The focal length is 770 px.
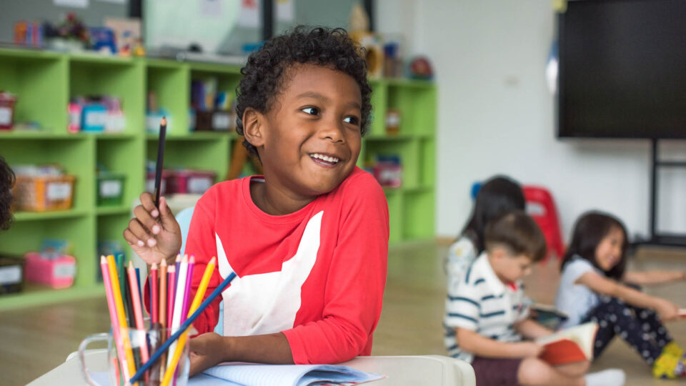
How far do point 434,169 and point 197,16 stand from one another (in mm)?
2205

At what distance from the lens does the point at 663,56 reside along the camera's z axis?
14.9 ft

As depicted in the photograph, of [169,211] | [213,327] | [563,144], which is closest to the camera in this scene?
[169,211]

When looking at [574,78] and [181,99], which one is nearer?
[181,99]

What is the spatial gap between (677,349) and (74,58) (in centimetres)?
276

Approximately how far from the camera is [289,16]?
16.4ft

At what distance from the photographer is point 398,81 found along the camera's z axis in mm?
5328

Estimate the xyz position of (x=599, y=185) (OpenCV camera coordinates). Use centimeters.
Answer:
(171, -5, 511)

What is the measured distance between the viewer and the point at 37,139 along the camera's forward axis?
12.4ft

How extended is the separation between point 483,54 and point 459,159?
2.55ft

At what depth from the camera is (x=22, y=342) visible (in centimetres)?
268

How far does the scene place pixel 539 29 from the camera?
525 centimetres

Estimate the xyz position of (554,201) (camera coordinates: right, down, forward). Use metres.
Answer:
(1.45, 0.06, 5.25)

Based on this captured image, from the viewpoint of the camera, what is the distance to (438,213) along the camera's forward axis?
575cm

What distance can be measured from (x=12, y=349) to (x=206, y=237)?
1.91 metres

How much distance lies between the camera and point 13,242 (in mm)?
3730

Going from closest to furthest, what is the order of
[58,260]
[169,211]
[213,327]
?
[169,211], [213,327], [58,260]

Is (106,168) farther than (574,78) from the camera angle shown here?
No

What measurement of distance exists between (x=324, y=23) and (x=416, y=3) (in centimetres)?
94

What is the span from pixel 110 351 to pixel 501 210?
198cm

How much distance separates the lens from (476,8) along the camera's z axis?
5488mm

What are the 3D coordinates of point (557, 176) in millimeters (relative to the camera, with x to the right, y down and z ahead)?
(1464, -110, 5246)

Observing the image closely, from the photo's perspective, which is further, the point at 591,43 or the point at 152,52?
the point at 591,43
